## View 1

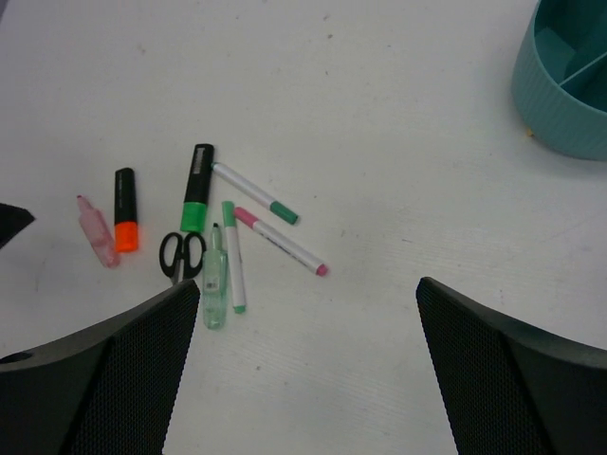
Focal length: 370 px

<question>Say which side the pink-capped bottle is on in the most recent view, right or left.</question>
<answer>left</answer>
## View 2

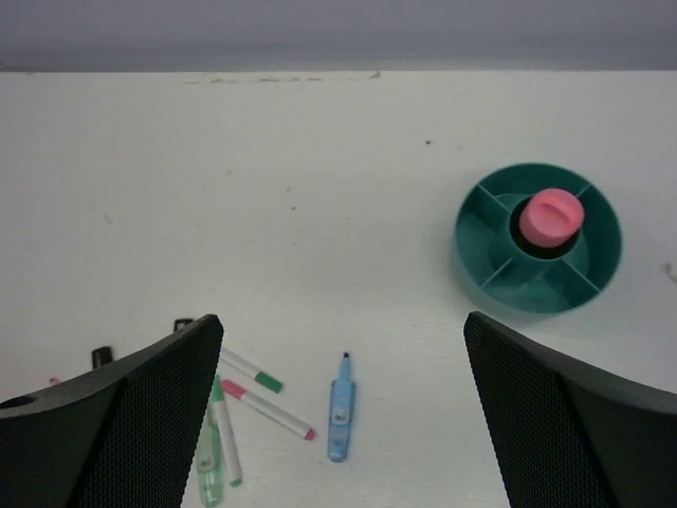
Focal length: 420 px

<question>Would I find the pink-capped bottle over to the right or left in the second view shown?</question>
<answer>right</answer>
